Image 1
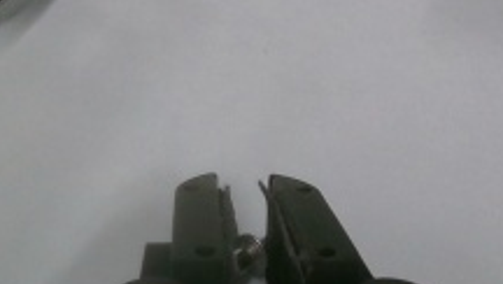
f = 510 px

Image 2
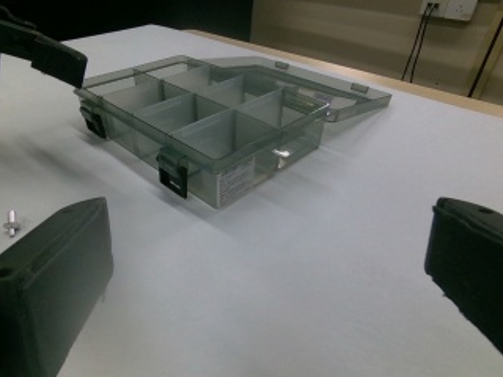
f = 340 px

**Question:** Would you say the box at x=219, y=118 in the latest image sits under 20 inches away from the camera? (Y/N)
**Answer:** Y

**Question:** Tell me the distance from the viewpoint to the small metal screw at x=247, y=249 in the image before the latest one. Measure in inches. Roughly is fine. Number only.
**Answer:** 4

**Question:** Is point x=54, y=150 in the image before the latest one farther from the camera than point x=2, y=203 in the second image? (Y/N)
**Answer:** N

